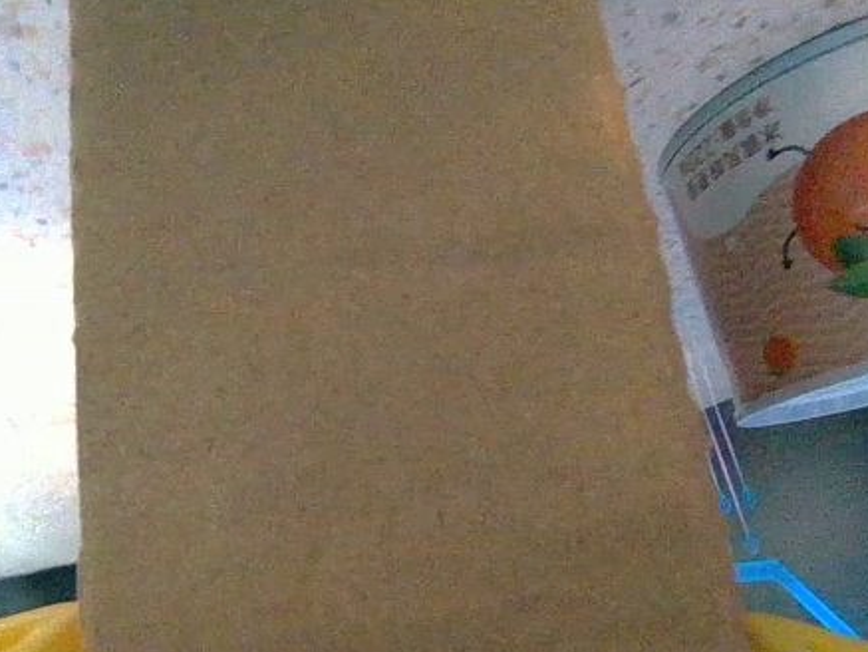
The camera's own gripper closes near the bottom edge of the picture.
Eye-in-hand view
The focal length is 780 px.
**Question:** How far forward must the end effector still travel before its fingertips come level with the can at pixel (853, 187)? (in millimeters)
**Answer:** about 71mm

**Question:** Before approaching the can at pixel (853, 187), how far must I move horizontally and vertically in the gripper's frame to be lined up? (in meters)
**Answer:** right 0.079m / up 0.039m

